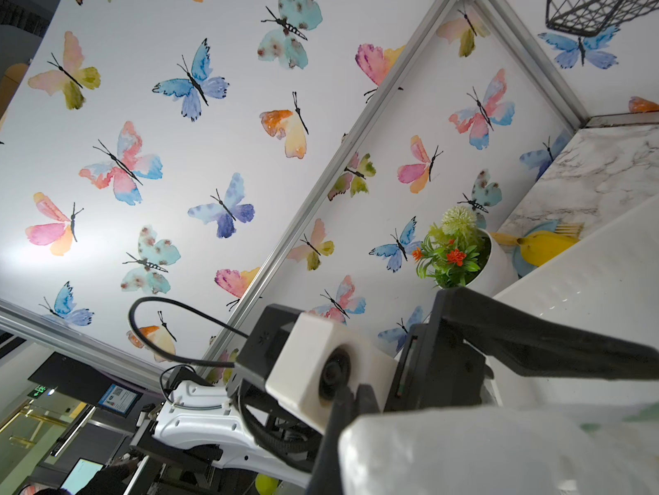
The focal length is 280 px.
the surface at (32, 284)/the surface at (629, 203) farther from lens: the surface at (32, 284)
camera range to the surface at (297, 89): 57.1cm
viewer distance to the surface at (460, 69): 56.6cm
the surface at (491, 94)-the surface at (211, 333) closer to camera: the surface at (491, 94)
